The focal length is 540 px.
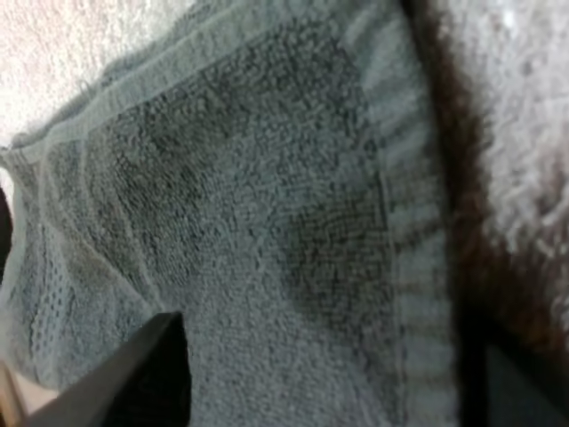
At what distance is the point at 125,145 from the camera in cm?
16.5

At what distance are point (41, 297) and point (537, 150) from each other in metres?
0.25

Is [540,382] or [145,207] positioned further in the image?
[145,207]

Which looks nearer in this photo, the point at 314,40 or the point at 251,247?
the point at 314,40

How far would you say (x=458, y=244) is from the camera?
0.355ft

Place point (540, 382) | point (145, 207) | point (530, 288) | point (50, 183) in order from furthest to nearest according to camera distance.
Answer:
point (50, 183) → point (145, 207) → point (530, 288) → point (540, 382)

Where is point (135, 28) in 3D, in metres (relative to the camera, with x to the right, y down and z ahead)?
(-0.049, -0.061, 0.172)

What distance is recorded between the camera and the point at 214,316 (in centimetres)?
16.1

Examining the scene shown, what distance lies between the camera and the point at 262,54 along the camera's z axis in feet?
0.38

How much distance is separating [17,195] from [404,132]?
239 mm

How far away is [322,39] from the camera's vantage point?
0.10 metres

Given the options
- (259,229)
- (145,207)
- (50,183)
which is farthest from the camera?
(50,183)

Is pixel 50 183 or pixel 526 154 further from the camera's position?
pixel 50 183

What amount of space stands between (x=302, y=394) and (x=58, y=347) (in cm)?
16.8

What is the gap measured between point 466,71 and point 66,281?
0.21m

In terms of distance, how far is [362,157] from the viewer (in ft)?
0.35

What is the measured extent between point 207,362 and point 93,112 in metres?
0.09

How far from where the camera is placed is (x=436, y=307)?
0.344 feet

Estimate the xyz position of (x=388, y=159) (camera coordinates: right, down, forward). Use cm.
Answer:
(1.8, -1.2, 10.3)

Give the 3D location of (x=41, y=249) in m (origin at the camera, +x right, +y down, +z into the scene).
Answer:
(-0.123, 0.013, 0.270)

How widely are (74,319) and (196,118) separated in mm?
149

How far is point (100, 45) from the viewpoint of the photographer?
0.20m

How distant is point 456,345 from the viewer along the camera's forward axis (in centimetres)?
10.2
